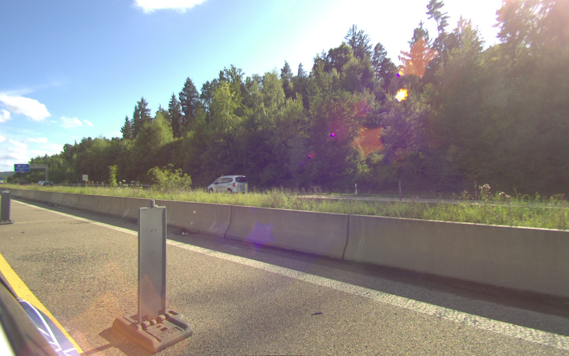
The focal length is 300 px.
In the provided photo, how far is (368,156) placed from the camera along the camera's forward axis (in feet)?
103

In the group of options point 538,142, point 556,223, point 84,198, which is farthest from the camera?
point 538,142

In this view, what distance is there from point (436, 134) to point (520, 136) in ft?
17.9

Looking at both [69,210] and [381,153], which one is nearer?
[69,210]

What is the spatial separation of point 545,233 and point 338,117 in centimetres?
3180

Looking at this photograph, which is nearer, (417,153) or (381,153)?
(417,153)

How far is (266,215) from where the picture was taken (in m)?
6.96

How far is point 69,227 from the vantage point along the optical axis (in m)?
9.92

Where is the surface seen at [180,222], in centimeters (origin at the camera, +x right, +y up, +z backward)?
(-316, -141, -937)

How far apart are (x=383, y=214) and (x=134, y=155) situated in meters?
61.7

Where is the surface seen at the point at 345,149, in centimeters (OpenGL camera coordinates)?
(697, 289, -3169)

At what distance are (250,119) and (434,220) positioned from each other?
1338 inches

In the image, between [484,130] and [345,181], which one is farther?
[345,181]

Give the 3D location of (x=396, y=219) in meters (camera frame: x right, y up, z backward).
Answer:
(1.94, -0.69, -4.93)

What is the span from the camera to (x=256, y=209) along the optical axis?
7.18 metres

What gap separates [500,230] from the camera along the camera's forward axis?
157 inches

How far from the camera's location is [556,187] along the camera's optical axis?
19422mm

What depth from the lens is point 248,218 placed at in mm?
7327

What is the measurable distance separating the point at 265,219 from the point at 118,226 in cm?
586

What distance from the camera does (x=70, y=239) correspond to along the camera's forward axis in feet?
25.4

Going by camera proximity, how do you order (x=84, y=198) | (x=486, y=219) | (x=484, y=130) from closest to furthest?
(x=486, y=219) < (x=84, y=198) < (x=484, y=130)

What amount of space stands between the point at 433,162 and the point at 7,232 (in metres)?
25.9

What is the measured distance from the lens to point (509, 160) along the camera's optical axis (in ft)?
71.4
